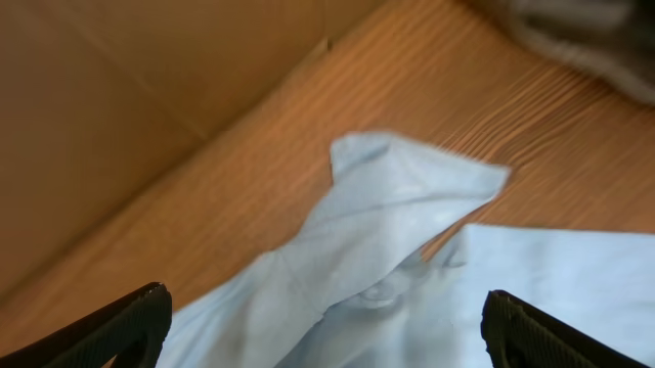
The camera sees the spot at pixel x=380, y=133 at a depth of 256 mm.
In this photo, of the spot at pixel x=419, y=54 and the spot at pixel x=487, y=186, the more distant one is the spot at pixel x=419, y=54.
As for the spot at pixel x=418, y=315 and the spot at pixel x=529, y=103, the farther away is the spot at pixel x=529, y=103.
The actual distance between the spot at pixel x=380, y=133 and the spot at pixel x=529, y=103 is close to 115 mm.
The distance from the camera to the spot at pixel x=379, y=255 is 230 mm.
